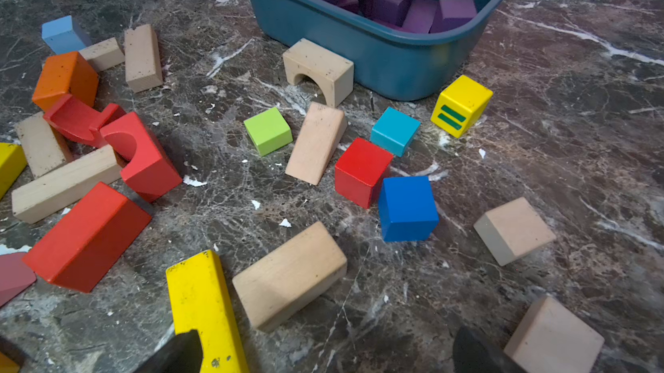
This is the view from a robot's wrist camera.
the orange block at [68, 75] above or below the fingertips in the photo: above
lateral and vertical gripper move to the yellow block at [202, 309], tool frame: left by 71mm; down by 38mm
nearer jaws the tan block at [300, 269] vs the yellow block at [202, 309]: the tan block
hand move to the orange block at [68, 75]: left by 233mm; up by 68mm; forward by 198mm
